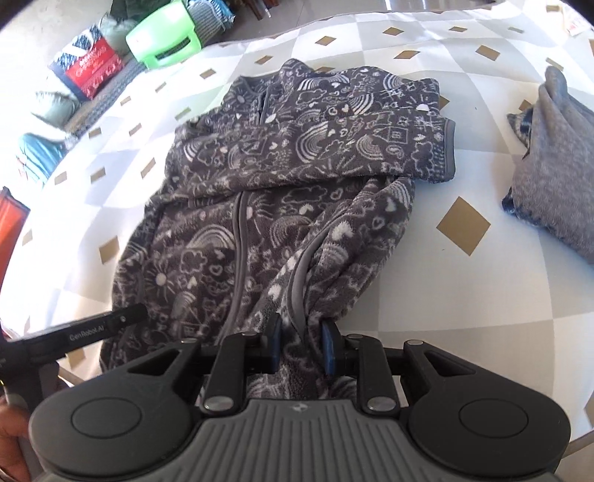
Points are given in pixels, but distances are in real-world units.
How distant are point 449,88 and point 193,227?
403 mm

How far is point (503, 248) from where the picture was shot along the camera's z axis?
8.08 inches

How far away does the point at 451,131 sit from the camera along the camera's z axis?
229 mm

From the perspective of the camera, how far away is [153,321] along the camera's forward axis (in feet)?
0.923

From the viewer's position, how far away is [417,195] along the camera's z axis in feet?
0.819

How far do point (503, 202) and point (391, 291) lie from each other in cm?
14.8

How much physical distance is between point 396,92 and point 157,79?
849mm

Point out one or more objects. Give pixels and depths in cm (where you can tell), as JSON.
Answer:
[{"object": "folded grey garment", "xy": [557, 167]}, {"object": "green plastic stool", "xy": [163, 41], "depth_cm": 69.8}]

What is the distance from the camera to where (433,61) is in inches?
13.42

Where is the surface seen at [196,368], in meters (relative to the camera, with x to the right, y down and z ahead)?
(-0.034, 0.036, 0.082)

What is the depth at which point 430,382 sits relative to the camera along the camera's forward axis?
6.2 cm

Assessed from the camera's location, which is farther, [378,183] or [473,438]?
[378,183]

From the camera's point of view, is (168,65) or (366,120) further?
(168,65)

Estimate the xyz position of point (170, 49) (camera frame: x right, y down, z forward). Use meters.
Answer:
(-0.495, -0.804, 0.750)

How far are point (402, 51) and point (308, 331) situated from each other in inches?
21.63

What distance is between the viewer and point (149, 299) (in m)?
0.299

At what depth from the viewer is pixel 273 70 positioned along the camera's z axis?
1.760 feet

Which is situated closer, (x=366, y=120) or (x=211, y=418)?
(x=211, y=418)
